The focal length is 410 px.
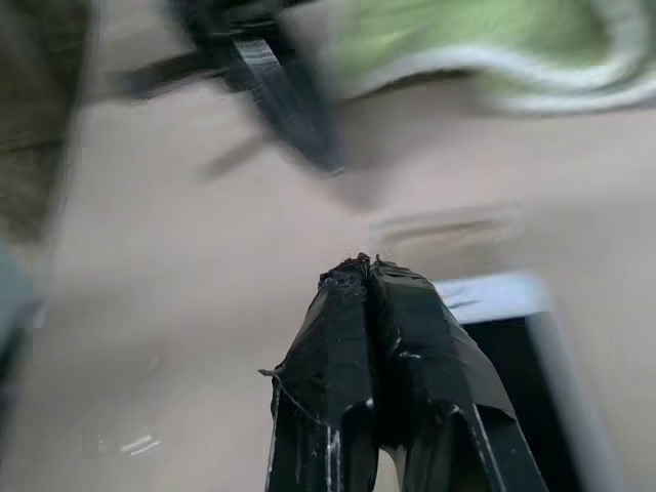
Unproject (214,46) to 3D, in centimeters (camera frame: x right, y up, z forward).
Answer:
(-4.5, 8.4, 16.8)

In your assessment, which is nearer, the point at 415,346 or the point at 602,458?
the point at 415,346

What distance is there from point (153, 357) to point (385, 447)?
0.136 metres

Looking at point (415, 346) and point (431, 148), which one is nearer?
point (415, 346)

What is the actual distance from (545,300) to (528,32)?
11.7 centimetres

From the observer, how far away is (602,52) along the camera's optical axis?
0.551ft

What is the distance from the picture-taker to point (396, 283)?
0.257ft

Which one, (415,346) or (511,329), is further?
(511,329)

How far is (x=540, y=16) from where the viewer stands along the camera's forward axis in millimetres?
173

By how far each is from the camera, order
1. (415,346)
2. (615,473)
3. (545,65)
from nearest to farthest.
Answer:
(415,346) < (615,473) < (545,65)

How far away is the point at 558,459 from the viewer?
12.1cm

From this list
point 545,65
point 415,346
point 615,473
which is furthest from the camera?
point 545,65

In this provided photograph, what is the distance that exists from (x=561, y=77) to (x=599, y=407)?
0.134 meters

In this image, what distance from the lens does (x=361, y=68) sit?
20.4 centimetres

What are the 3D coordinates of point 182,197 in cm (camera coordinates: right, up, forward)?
(-7.4, 2.6, 21.4)

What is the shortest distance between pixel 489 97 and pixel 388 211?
81mm

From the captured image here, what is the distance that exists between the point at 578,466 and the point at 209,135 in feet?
0.729

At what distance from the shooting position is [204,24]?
166 mm

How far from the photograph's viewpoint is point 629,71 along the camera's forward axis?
0.165 metres

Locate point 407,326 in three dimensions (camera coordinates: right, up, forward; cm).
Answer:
(1.4, -1.3, 6.6)

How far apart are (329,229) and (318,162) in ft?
0.113

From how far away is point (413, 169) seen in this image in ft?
0.622

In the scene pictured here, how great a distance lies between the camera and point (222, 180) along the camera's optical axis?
0.213 meters
